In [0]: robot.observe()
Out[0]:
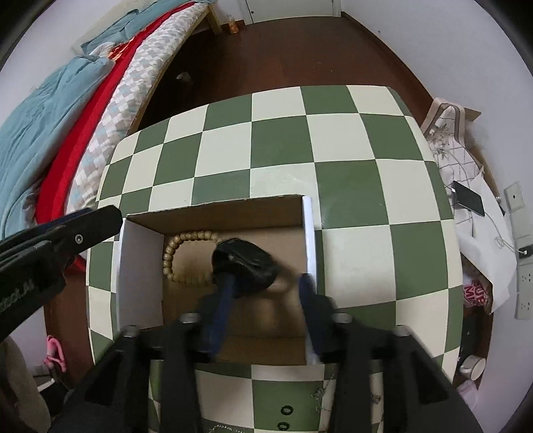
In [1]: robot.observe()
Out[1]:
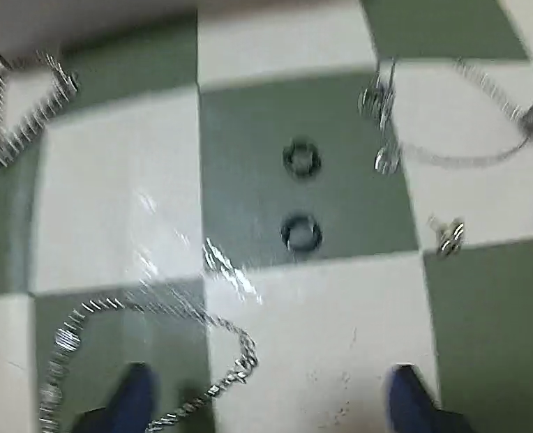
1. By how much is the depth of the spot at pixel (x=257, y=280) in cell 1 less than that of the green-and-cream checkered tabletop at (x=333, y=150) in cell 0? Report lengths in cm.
8.2
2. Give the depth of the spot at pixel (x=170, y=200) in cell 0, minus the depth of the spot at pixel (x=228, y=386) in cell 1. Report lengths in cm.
12.0
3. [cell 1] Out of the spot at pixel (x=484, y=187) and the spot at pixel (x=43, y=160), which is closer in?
spot at pixel (x=484, y=187)
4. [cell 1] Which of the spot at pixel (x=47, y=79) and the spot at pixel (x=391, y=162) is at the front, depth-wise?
spot at pixel (x=391, y=162)
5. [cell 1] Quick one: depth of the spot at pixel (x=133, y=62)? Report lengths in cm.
18.4
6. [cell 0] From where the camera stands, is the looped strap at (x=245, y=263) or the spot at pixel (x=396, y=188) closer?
looped strap at (x=245, y=263)
